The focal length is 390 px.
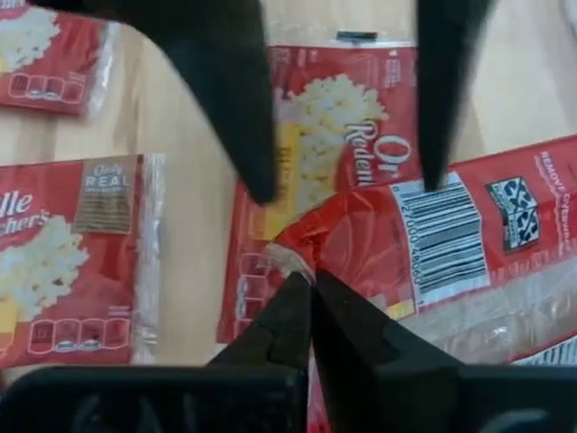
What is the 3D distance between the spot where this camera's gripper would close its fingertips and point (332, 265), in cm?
1.0

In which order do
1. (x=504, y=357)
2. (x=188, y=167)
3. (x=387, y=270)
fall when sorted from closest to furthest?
1. (x=387, y=270)
2. (x=504, y=357)
3. (x=188, y=167)

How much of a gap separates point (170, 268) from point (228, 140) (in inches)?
3.59

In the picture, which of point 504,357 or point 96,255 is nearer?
point 504,357

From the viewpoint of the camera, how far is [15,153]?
20.6cm

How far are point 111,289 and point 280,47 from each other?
15.3 cm

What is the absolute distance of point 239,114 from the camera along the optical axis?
119mm

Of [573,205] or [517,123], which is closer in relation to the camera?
[573,205]

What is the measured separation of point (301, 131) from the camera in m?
0.196

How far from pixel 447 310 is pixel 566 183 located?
7.0cm

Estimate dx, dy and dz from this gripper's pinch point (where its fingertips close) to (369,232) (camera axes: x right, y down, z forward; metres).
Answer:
(0.019, -0.015, 0.003)

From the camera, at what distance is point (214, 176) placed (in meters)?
0.202

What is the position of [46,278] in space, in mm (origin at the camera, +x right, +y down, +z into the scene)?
(-109, 28, 169)

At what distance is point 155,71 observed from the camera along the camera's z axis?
22.0cm

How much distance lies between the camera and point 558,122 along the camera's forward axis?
8.25 inches

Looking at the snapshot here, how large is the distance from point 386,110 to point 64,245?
0.557 feet

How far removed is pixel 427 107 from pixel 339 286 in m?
0.046

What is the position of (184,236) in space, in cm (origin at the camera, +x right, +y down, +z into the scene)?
(-5.2, 1.0, 19.3)

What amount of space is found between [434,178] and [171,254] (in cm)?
13.5

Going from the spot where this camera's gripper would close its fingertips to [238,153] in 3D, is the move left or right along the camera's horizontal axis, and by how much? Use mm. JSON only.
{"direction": "left", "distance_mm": 20}

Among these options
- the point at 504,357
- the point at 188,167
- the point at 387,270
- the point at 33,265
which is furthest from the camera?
the point at 188,167

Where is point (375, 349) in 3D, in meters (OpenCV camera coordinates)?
(0.014, 0.021, 0.064)

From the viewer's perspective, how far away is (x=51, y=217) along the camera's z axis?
0.594 feet

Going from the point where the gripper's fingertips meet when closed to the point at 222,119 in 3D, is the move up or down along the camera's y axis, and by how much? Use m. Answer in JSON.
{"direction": "up", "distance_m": 0.049}

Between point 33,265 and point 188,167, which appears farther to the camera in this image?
point 188,167

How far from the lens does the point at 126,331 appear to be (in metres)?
0.170

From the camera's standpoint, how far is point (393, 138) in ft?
0.638
